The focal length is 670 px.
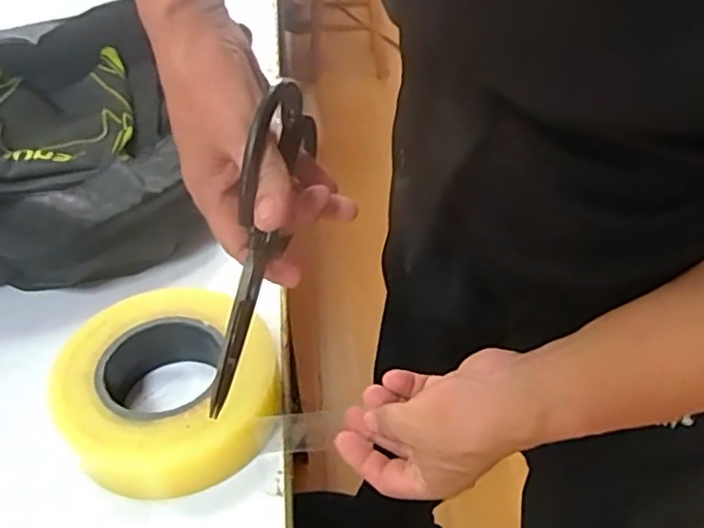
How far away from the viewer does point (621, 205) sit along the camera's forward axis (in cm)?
31.2

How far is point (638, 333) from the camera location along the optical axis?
1.019 feet

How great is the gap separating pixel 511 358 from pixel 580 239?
0.072 meters

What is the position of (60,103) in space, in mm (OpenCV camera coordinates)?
(-315, -171, 754)

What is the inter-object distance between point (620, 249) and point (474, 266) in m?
0.108

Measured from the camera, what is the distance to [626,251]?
331mm

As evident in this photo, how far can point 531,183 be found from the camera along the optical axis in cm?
33.4

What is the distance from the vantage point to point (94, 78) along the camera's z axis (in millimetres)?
763

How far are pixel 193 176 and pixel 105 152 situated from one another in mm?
333

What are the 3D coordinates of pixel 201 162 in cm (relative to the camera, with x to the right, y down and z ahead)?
(-7.7, -5.1, 35.5)

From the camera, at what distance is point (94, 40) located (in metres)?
0.810

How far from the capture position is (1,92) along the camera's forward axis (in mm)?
747

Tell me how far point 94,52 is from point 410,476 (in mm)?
641

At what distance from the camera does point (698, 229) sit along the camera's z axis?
0.295 metres

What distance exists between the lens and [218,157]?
1.178ft

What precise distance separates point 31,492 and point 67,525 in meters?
0.075

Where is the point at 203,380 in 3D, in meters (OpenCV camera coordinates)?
(-0.108, 0.087, 0.493)
